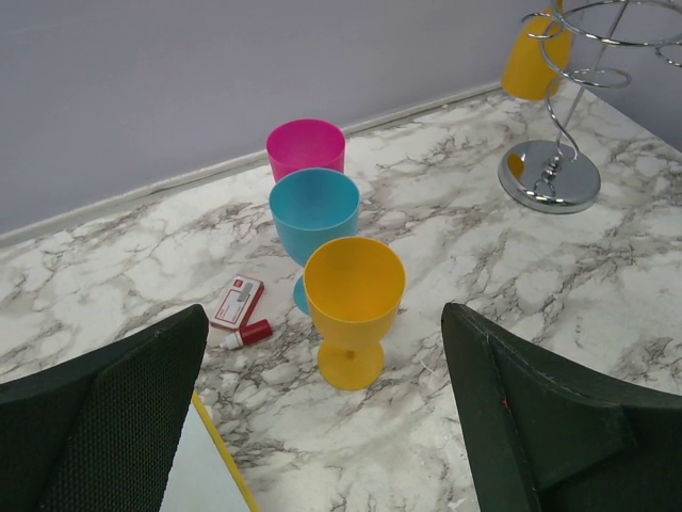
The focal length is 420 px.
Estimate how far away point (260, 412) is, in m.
0.435
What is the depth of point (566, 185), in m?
0.605
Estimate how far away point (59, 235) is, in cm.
58.4
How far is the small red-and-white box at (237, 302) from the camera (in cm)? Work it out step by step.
Real size ≈ 6.9 cm
Endpoints: (225, 328), (250, 278)
Apparent size = √((250 - 225)² + (328 - 278)²) = 56 px
Depth = focal length × real size / apparent size = 420 × 6.9 / 56 = 51.8 cm
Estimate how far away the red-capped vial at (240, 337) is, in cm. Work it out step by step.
Real size ≈ 5.8 cm
Endpoints: (221, 345), (270, 327)
Apparent size = √((270 - 221)² + (345 - 327)²) = 52 px
Depth = focal length × real size / apparent size = 420 × 5.8 / 52 = 46.8 cm
